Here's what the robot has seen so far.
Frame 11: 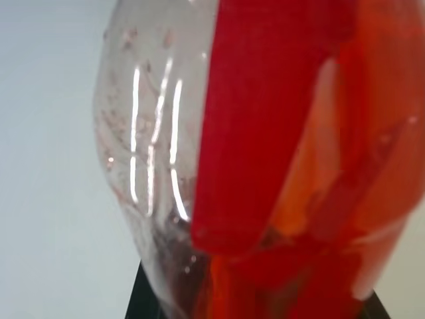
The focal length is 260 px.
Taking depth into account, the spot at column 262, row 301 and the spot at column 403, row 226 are 224 mm apart.
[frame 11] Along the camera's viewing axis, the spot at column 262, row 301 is 69 mm out.
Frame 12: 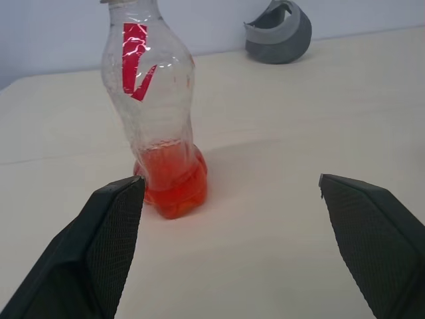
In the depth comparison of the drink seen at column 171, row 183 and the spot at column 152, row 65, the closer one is the spot at column 152, row 65.
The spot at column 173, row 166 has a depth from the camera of 190 mm.
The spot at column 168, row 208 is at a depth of 200 mm.
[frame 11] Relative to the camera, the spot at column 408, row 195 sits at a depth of 228 mm.
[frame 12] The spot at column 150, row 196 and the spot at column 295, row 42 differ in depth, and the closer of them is the spot at column 150, row 196.
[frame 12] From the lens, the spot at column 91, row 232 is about 62 mm away.
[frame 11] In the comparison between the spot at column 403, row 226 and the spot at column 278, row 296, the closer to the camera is the spot at column 278, row 296.
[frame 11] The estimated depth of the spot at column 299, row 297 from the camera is 73 mm.
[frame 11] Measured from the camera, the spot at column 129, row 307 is 64 mm away.
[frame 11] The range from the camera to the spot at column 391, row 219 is 227 mm.
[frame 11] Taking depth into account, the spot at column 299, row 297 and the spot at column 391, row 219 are 203 mm apart.
